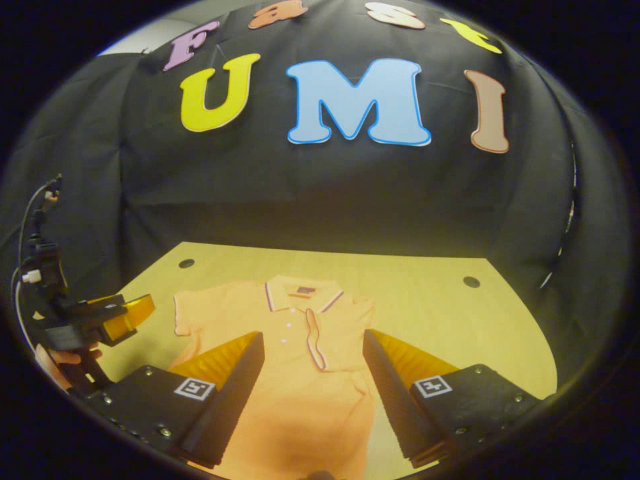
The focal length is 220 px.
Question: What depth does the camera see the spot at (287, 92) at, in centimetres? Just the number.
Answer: 41.9

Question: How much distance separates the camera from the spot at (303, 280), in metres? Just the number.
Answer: 0.508

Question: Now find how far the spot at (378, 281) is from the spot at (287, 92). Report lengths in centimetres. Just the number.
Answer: 60.4

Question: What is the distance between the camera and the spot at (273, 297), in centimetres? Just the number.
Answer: 44.0

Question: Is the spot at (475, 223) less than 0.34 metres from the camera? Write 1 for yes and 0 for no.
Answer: 0

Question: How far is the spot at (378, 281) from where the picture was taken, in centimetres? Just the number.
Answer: 51.2

